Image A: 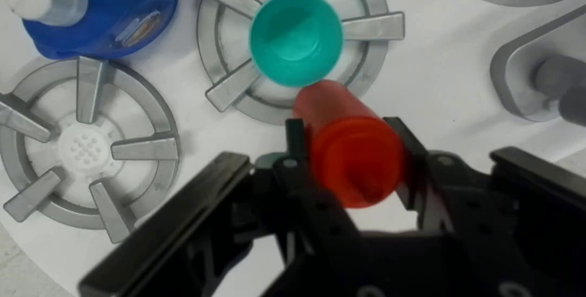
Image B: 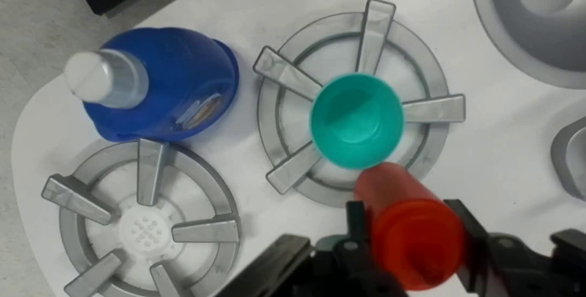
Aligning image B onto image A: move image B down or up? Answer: up
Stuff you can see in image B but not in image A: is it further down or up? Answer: up
